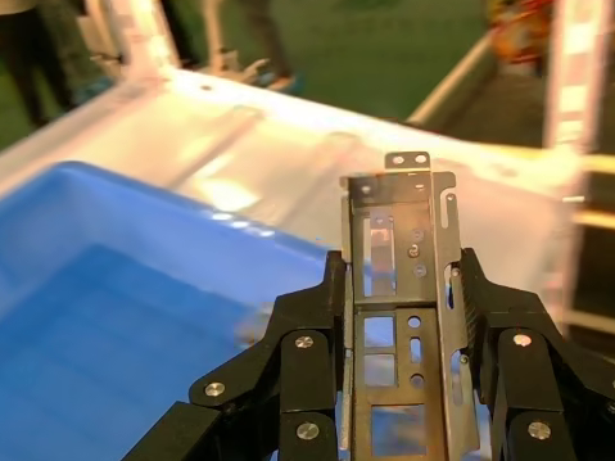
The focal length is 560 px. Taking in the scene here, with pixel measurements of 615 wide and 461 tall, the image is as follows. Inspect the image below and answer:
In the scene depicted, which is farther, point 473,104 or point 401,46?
point 401,46

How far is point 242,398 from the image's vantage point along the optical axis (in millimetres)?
108

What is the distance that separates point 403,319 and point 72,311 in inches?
13.33

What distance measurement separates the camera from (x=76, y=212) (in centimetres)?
46.8

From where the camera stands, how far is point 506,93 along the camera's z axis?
1.392m

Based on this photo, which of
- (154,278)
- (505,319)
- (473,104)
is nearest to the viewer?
(505,319)

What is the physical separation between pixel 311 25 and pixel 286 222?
386.8cm

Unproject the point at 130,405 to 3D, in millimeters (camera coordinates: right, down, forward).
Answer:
(-112, 112, 362)

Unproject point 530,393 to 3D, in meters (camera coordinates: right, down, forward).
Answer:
(0.041, 0.030, 0.097)

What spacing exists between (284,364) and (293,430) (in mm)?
20

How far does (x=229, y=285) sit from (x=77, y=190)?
14.2cm

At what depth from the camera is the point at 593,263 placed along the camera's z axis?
51.91 inches

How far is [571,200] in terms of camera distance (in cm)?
47.7

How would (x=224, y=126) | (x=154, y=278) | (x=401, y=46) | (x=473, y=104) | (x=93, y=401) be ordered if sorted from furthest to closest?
(x=401, y=46)
(x=473, y=104)
(x=224, y=126)
(x=154, y=278)
(x=93, y=401)

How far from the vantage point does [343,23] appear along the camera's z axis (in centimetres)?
406.7

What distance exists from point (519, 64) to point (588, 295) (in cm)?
60.0

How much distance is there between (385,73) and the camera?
364.0 centimetres

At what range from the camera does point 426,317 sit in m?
0.156

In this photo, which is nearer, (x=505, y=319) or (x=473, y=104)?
(x=505, y=319)

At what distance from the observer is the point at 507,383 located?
100mm

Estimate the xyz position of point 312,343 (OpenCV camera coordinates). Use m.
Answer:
(0.001, 0.024, 0.118)

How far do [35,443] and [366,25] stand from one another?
4.054 meters
